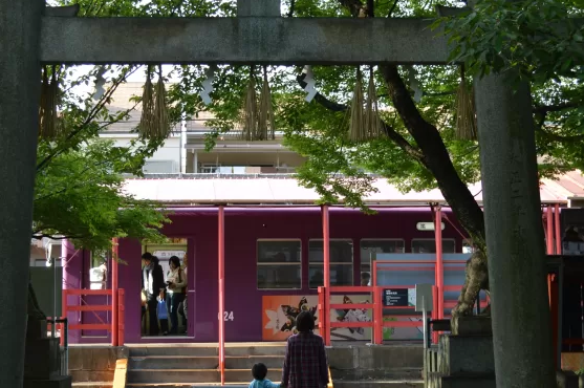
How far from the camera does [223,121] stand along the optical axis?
14.5 m

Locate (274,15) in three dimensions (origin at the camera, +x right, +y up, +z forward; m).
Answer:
(-0.13, 1.34, 8.22)

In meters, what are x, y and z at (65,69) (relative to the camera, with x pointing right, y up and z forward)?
(-2.78, 1.52, 13.40)

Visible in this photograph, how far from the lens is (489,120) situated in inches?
330

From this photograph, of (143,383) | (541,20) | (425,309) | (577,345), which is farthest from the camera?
(143,383)

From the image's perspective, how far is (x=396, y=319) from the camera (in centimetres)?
2448

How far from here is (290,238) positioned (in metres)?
26.4

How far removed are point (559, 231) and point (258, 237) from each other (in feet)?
24.2

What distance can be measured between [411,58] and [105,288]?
1825cm

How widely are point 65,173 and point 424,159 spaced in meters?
4.90

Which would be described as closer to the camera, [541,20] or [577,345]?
[541,20]

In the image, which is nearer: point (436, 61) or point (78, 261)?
point (436, 61)

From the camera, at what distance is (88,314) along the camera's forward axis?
25503 mm

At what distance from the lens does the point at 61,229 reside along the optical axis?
1371 centimetres

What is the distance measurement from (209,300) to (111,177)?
11.6 m

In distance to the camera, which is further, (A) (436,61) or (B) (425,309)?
(B) (425,309)

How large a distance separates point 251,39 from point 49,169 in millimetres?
6501

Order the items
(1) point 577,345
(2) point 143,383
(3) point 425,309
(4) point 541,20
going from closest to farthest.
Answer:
(4) point 541,20
(1) point 577,345
(3) point 425,309
(2) point 143,383

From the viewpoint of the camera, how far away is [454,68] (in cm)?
1329

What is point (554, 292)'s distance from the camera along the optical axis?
10003 millimetres

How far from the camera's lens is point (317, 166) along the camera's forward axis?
16.6m

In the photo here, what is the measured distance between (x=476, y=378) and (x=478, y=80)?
11.8 ft

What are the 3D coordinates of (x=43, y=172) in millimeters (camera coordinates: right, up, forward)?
(-3142, 271, 13834)
